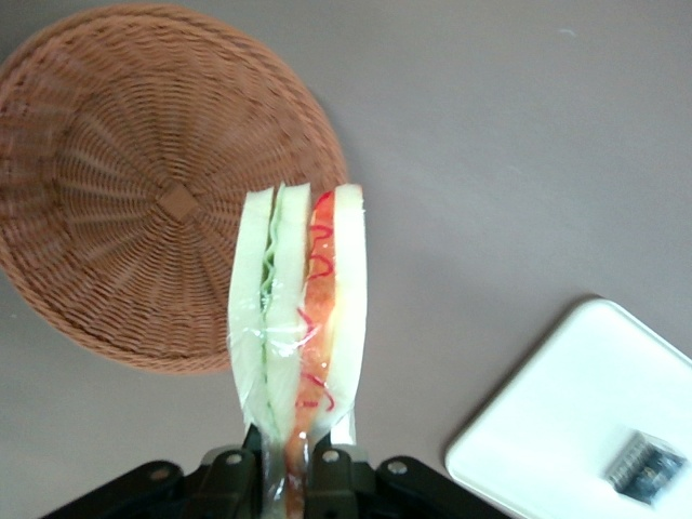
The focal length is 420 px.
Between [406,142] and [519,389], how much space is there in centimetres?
29.4

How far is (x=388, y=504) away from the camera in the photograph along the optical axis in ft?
0.335

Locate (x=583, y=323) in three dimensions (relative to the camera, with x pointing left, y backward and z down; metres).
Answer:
(-0.247, -0.439, 0.062)

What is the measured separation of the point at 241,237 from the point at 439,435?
16.40 inches

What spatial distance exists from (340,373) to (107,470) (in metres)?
0.481

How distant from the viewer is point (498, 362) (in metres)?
0.452

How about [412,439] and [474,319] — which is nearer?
[474,319]

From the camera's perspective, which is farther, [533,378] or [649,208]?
[533,378]

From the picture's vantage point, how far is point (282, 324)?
126mm

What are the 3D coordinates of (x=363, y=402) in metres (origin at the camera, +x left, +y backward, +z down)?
(-0.016, -0.460, 0.151)

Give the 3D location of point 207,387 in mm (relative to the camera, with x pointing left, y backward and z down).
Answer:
(151, -444, 130)

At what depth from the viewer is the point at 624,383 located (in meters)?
0.465

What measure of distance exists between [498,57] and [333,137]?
0.170 metres

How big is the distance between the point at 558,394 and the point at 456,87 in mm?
345

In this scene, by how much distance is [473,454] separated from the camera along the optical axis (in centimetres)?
48.3

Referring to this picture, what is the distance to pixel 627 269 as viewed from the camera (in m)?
0.427

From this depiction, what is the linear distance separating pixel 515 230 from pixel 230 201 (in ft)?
0.888

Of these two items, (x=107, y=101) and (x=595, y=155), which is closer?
(x=107, y=101)

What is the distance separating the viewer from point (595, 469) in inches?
19.67

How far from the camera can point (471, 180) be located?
1.287 ft

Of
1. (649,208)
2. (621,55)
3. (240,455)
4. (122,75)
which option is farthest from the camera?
(649,208)

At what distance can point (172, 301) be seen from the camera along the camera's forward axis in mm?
398

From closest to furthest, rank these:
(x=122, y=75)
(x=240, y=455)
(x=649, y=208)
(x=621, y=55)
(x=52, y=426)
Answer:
(x=240, y=455)
(x=122, y=75)
(x=621, y=55)
(x=649, y=208)
(x=52, y=426)
